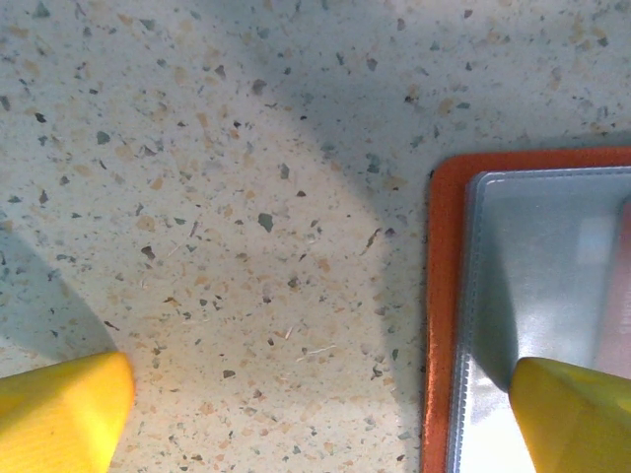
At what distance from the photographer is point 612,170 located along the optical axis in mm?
87

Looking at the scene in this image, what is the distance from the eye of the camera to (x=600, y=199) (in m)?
0.089

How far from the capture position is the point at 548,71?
0.270ft

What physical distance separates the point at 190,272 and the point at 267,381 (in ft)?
0.111

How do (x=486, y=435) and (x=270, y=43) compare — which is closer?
(x=270, y=43)

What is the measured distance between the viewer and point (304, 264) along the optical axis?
0.296ft

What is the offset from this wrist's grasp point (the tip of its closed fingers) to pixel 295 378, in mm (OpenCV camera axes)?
(-6, 2, 4)

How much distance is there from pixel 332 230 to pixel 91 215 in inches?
2.14

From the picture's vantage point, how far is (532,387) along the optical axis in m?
0.085

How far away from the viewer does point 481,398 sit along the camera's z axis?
3.98 inches

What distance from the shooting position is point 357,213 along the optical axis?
88 millimetres

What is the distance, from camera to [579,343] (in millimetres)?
98

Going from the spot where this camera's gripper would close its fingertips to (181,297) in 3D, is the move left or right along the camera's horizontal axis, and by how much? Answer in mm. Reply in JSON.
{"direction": "left", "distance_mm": 33}

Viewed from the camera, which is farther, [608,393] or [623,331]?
[623,331]

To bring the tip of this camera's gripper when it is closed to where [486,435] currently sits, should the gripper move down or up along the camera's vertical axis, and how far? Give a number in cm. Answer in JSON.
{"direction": "down", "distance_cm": 2.0}

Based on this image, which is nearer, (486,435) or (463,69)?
(463,69)

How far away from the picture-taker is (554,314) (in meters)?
0.096

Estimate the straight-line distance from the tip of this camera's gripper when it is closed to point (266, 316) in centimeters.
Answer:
2.0

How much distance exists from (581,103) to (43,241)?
0.408ft

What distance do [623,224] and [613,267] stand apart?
0.011 m

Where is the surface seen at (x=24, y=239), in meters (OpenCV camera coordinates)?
(-0.066, 0.001, 0.086)

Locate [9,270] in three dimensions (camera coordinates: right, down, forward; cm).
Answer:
(-7.0, 0.8, 8.7)

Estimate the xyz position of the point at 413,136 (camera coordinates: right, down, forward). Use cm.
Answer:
(2.2, -2.2, 8.4)

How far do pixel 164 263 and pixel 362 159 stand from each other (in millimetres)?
51

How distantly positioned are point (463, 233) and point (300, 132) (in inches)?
1.74
